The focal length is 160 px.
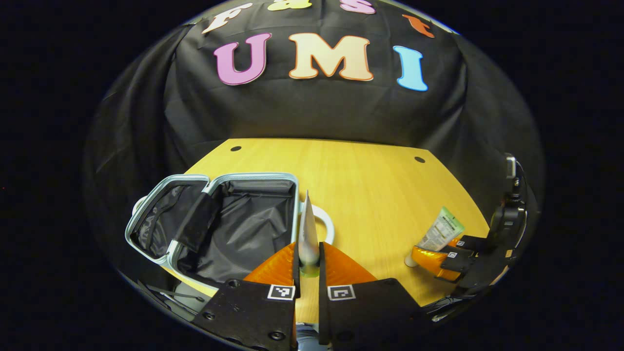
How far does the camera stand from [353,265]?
0.09 m

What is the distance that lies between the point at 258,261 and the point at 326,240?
135 millimetres

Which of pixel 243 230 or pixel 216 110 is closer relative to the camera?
pixel 243 230

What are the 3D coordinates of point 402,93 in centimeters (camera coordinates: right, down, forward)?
(39.6, -41.7, 49.5)

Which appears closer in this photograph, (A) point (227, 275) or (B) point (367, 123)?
(A) point (227, 275)

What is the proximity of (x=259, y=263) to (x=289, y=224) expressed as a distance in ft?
0.37

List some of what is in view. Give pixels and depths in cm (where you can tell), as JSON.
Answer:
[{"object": "open suitcase", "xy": [229, 219], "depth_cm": 31.6}, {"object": "flat-edged tube", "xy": [308, 229]}]

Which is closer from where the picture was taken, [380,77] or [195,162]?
[380,77]

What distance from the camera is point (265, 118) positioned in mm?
660

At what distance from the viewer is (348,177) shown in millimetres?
470

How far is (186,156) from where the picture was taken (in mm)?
754

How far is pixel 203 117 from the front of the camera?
0.65 metres

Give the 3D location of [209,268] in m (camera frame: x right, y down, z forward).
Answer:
(-0.197, 0.199, 0.204)

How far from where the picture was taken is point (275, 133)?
0.72m

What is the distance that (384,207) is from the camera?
1.187 feet

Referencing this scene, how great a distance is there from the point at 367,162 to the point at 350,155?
77 mm

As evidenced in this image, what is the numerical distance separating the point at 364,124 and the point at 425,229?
544 millimetres

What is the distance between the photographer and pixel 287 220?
32.0cm
